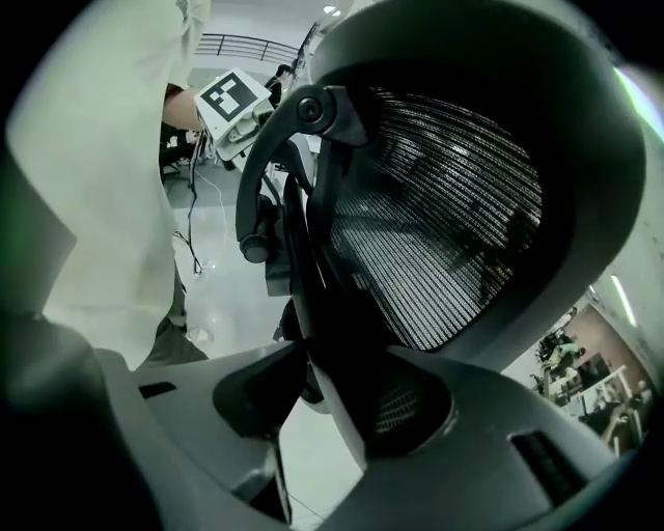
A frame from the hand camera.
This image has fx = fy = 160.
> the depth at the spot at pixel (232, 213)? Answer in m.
roughly 1.33 m
